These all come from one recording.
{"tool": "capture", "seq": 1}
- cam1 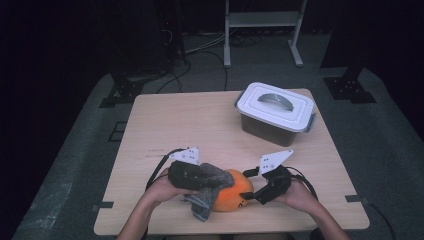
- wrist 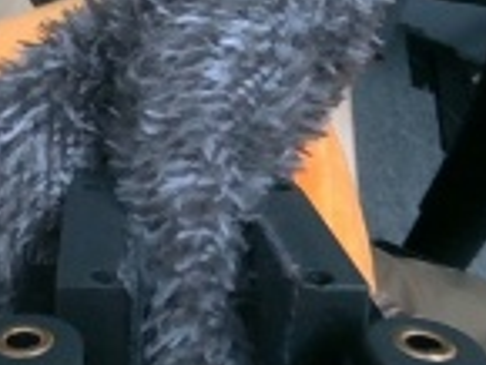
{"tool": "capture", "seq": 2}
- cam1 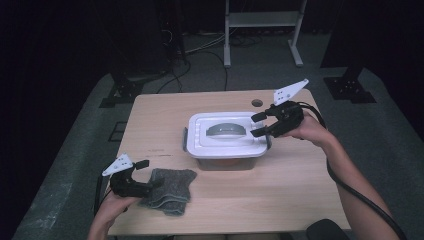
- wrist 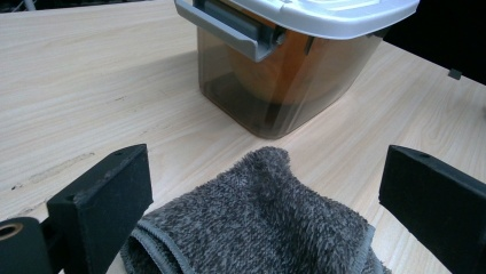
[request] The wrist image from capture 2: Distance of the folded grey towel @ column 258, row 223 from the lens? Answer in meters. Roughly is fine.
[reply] around 0.16 m
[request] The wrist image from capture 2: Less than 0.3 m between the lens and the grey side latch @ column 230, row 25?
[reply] yes
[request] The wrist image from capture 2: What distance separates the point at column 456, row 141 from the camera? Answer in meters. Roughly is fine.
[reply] around 0.33 m
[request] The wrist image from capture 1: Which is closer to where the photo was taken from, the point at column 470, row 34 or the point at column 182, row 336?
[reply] the point at column 182, row 336
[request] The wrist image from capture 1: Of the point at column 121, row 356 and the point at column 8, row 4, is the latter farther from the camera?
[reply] yes
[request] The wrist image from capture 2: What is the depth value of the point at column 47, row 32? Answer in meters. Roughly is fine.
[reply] around 0.34 m
